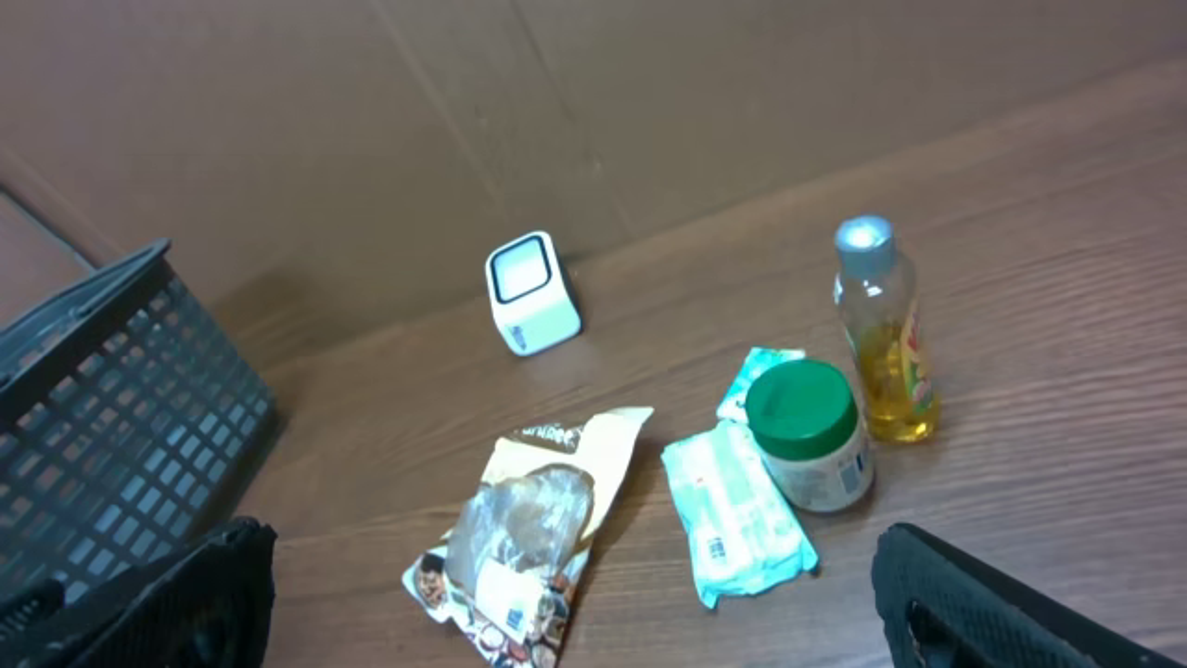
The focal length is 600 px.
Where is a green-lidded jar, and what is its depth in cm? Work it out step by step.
Pixel: (802, 409)
Edges: (785, 365), (834, 509)
Size in the image = sqrt((834 - 785)^2 + (509 - 365)^2) = 152 px
Real size ≈ 9.7 cm
Distance = focal length * real size / size in the image = 600 * 9.7 / 152 = 38.3 cm
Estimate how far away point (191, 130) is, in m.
0.786
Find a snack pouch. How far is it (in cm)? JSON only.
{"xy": [492, 581], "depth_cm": 42.4}
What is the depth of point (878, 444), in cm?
42.0
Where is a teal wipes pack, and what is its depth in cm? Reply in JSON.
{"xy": [752, 550], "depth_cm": 38.4}
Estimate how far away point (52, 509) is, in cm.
55.4
